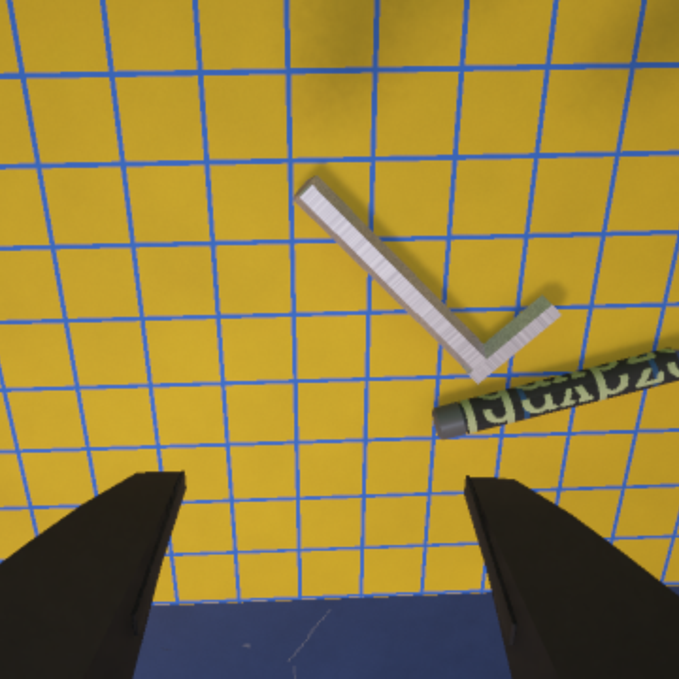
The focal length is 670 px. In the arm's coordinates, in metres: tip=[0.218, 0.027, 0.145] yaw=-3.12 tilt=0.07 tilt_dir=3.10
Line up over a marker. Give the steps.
Marker: at (570, 391)
Spot straight below the gripper: (304, 293)
Error right in the image ≈ 0.085 m
Error up in the image ≈ -0.032 m
Image right, in the arm's axes = (cos(yaw), sin(yaw)) = (cos(-3.12), sin(-3.12)) = (-1.000, -0.022)
Image up, in the arm's axes = (-sin(yaw), cos(yaw)) = (0.022, -1.000)
Move = error right × image right + error up × image up = 0.085 × (-1.000, -0.022) + (-0.032) × (0.022, -1.000) = (-0.086, 0.030) m
Target = tip + move = (0.218, 0.027) + (-0.086, 0.030) = (0.132, 0.057) m
Distance to move = √((-0.086)² + 0.030²) = 0.091 m
Lined up already (within 0.02 m)? 0.091 ≥ 0.02, so no
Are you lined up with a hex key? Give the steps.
Hex key: at (415, 291)
Spot straight below the gripper: (304, 293)
Error right in the image ≈ 0.033 m
Error up in the image ≈ 0.003 m
Image right, in the arm's axes = (cos(yaw), sin(yaw)) = (cos(-3.12), sin(-3.12)) = (-1.000, -0.022)
Image up, in the arm's axes = (-sin(yaw), cos(yaw)) = (0.022, -1.000)
Move = error right × image right + error up × image up = 0.033 × (-1.000, -0.022) + 0.003 × (0.022, -1.000) = (-0.033, -0.004) m
Target = tip + move = (0.218, 0.027) + (-0.033, -0.004) = (0.185, 0.023) m
Distance to move = √((-0.033)² + (-0.004)²) = 0.033 m
Lined up (within 0.02 m)? 0.033 ≥ 0.02, so no
